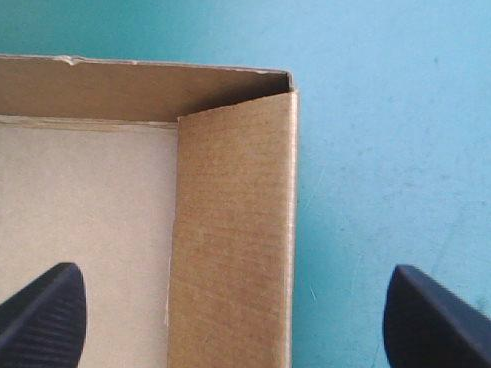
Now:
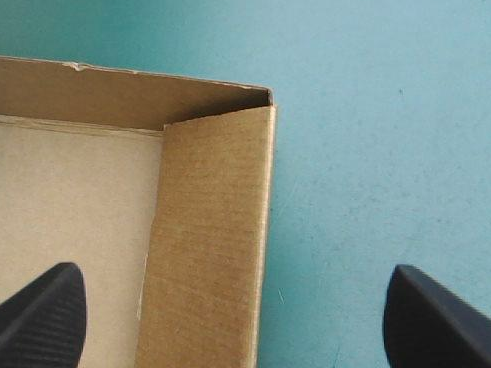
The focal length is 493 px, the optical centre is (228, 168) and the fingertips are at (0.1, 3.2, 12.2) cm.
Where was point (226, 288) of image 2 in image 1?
[254, 296]
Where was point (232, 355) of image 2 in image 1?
out of view
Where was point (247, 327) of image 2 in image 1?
[279, 339]
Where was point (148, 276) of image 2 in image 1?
[173, 280]
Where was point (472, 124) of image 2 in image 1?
out of view
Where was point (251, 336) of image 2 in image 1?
[284, 348]
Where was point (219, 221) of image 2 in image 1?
[242, 223]
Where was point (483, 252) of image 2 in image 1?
out of view
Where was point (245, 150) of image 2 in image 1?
[266, 144]
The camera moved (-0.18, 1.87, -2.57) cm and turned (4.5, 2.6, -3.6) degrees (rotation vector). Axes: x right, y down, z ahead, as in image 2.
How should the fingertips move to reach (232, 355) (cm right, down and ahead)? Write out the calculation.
Same point in image 1: out of view, so can't triangulate
Depth: about 22.1 cm
Right of the camera = (x - centre x) * depth / focal length = (232 - 228) * 22.1 / 493 = 0.2 cm
Down from the camera = (y - centre y) * depth / focal length = (355 - 168) * 22.1 / 493 = 8.4 cm
Offset = (right, down, depth) - fingertips = (0.2, 8.4, 22.1) - (0.1, 3.2, 12.2) = (0.1, 5.2, 9.9) cm
If I closed now, would that point be between the fingertips? no
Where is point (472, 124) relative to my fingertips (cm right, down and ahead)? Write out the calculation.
Same point in image 1: out of view, so can't triangulate
Depth: about 32.9 cm
Right of the camera: about 16.1 cm
Down from the camera: about -2.9 cm
Offset = (right, down, depth) - fingertips = (16.1, -2.9, 32.9) - (0.1, 3.2, 12.2) = (16.0, -6.1, 20.7) cm
If I closed now, would that point be between the fingertips? no
